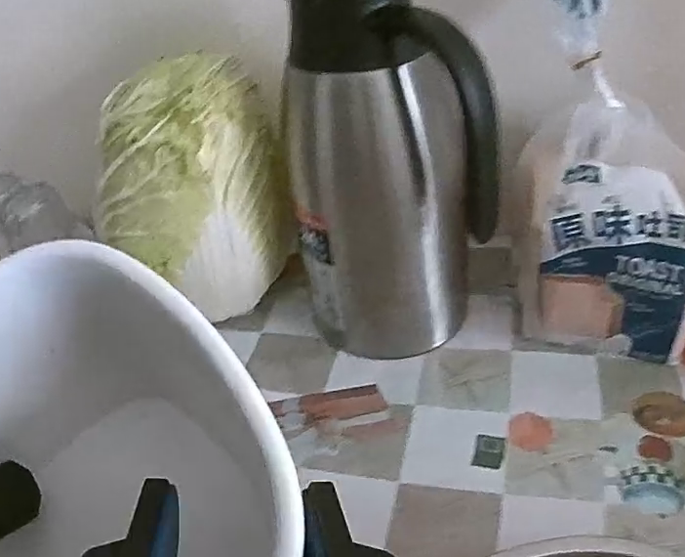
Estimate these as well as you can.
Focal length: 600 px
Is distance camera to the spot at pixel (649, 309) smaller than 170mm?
No
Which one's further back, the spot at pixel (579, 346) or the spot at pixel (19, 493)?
The spot at pixel (579, 346)
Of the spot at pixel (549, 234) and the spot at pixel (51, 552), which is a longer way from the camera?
The spot at pixel (549, 234)
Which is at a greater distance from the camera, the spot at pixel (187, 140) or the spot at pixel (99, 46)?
The spot at pixel (99, 46)
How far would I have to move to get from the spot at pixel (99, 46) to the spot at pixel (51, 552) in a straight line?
~500mm
